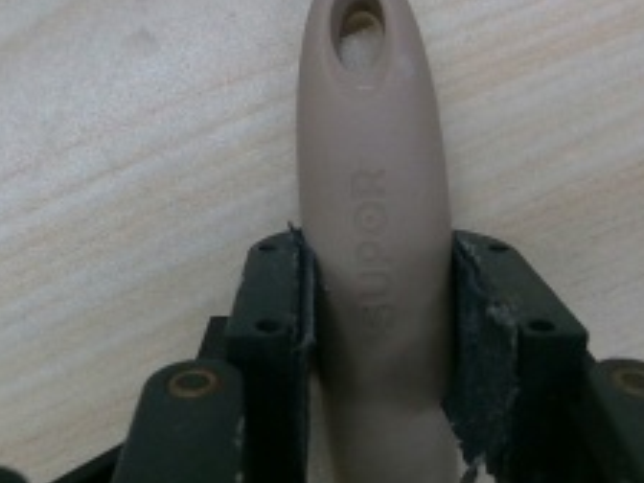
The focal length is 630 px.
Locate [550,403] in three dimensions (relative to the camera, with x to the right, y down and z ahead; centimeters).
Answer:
(2.7, 1.9, 7.4)

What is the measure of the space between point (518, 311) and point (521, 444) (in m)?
0.02

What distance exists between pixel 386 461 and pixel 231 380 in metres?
0.03

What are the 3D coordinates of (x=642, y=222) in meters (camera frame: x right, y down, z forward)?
(0.060, -0.003, 0.115)

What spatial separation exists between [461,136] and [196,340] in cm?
6.1

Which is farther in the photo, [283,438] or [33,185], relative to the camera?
[33,185]

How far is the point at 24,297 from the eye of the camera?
11.3 cm

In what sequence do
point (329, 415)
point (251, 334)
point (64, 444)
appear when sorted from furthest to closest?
point (64, 444)
point (329, 415)
point (251, 334)

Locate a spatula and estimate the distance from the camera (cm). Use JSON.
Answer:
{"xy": [375, 182], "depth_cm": 8.8}

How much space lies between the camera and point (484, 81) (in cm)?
11.3

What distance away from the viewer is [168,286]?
11.4cm

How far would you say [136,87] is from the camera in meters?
0.11

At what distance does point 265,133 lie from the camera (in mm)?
112

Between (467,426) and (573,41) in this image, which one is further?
(573,41)

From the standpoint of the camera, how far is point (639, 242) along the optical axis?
11.6 cm

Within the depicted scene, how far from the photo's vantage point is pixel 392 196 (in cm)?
8.8

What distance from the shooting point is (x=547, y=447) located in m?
0.08
